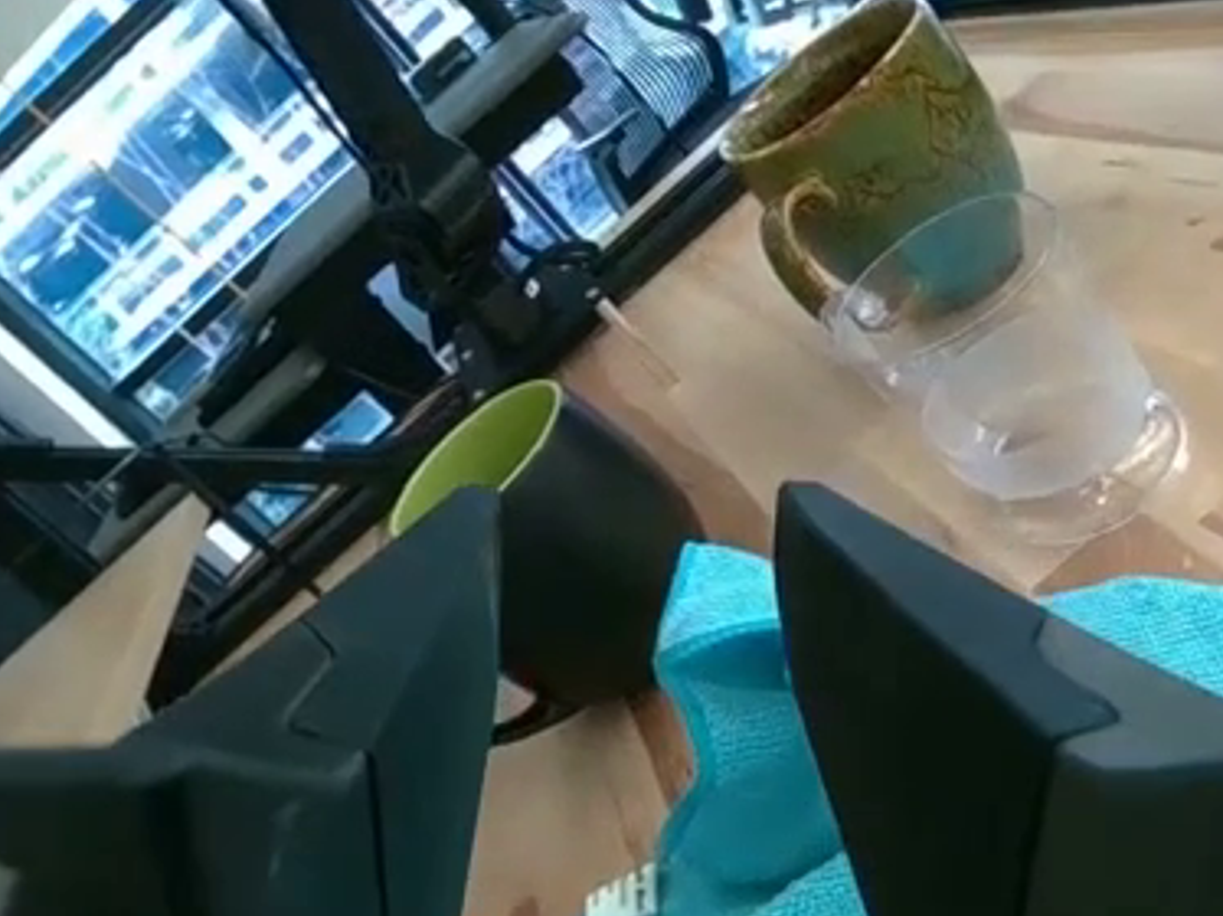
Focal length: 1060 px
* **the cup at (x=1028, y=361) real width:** 66 millimeters
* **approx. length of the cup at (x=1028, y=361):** 113 millimeters
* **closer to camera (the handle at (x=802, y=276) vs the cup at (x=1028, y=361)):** the cup
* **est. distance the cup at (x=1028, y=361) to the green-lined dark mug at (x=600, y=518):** 151 millimeters
